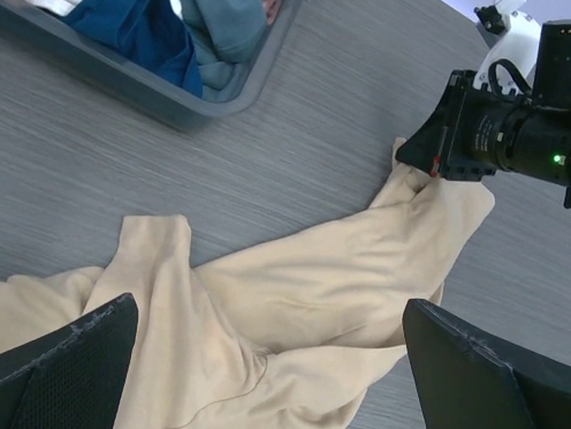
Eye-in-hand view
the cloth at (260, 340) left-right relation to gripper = Left.
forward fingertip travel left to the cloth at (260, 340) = 114 mm.
